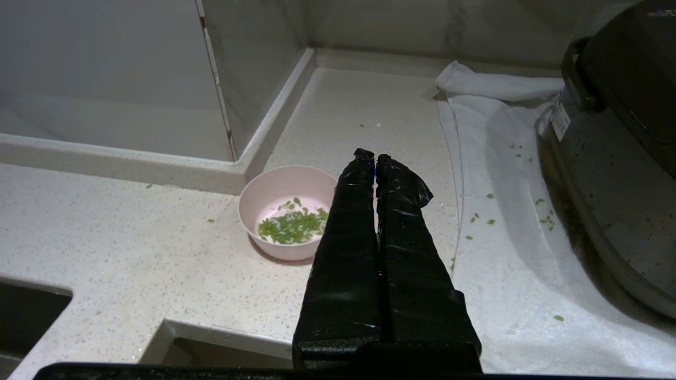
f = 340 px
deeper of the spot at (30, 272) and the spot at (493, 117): the spot at (493, 117)
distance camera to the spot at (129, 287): 35.1 centimeters
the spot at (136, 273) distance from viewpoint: 36.2 centimeters
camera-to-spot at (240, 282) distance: 35.9 centimeters
